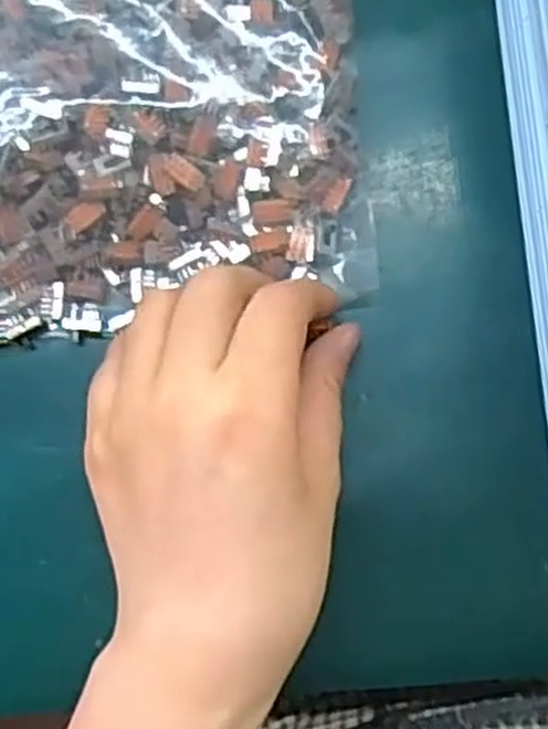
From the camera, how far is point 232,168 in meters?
0.28

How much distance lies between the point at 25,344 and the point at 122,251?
49 mm

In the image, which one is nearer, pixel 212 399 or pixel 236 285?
pixel 212 399

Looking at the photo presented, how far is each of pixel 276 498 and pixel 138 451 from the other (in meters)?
0.04

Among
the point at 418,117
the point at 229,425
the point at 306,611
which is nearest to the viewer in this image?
the point at 229,425

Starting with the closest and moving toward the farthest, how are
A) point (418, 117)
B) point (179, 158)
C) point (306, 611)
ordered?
point (306, 611) < point (179, 158) < point (418, 117)

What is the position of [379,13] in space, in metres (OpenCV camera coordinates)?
(0.037, -0.123, 0.305)

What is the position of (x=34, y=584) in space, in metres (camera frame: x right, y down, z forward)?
(-0.080, 0.073, 0.292)

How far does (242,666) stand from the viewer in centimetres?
23.8

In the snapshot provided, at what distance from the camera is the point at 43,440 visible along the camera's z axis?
0.30 metres

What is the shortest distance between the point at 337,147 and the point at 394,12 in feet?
0.20

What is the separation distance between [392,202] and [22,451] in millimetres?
153

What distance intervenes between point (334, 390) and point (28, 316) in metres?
0.11

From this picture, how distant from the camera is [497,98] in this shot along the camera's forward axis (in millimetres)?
302

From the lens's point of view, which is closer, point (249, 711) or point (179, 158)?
point (249, 711)

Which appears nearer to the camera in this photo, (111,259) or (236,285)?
(236,285)

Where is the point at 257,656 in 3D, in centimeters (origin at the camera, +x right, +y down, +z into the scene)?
(-0.5, 7.9, 24.0)

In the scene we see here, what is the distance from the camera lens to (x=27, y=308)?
0.29 m

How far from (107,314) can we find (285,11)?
0.376 ft

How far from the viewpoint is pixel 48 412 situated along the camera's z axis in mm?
298

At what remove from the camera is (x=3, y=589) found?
0.29 metres

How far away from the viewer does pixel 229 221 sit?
289mm

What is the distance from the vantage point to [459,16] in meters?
0.30
